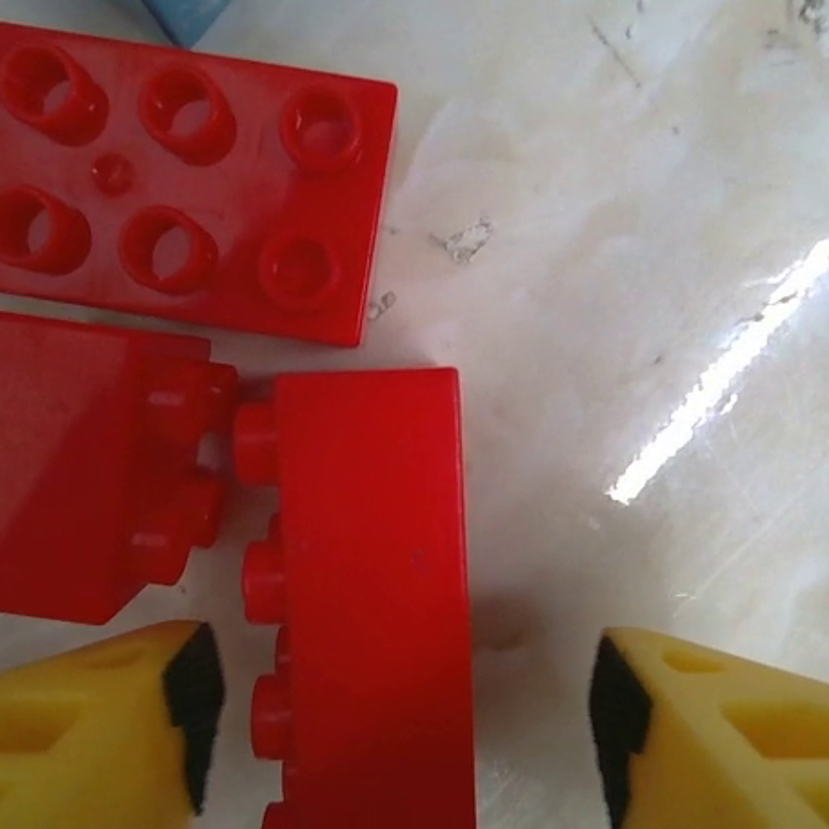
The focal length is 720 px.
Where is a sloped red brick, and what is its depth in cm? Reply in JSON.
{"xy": [57, 484], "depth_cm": 7.4}
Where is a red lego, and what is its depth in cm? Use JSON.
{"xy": [366, 577], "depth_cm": 7.7}
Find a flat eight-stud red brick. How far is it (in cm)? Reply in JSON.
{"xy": [120, 164], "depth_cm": 8.6}
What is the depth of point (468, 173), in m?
0.103
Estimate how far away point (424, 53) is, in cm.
10.2
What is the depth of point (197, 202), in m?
0.086
